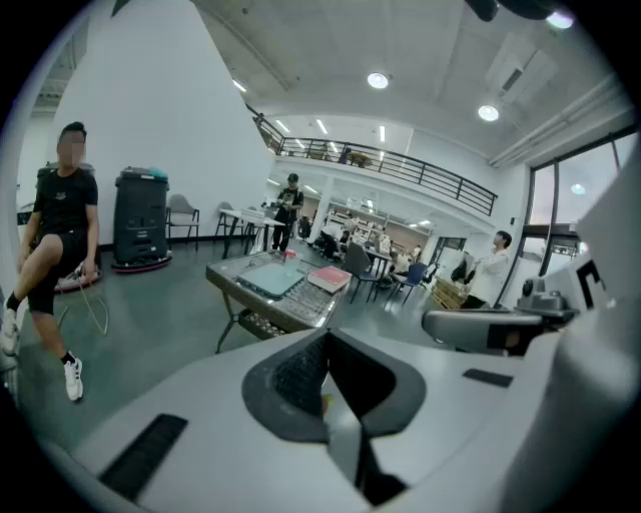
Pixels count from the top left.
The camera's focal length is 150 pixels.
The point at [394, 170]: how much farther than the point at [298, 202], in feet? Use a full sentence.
The depth gap between the point at [298, 202] and the farther point at [394, 170] is 4.8 ft.
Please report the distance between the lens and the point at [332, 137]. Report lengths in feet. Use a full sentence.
The point at [332, 137] appears at a camera distance of 21.9 ft.
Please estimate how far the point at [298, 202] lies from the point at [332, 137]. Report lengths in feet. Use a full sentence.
Going straight from the point at [298, 202] to the point at [332, 137] covers 21.8 ft.
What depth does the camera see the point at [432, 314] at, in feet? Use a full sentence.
The depth of the point at [432, 314] is 0.4 ft.
